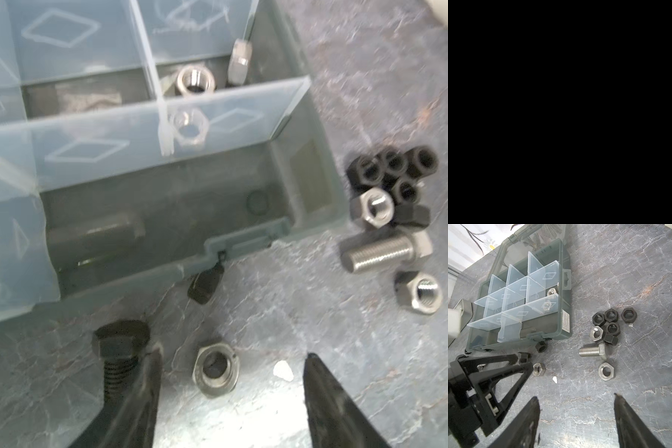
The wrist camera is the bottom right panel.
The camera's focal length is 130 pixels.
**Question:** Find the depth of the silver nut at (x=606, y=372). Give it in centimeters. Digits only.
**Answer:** 19.3

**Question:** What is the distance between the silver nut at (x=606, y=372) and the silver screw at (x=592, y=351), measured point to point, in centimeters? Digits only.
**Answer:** 3.7

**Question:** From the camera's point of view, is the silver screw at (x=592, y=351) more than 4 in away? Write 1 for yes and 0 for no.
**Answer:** 1

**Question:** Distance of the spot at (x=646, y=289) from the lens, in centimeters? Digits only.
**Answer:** 18.4

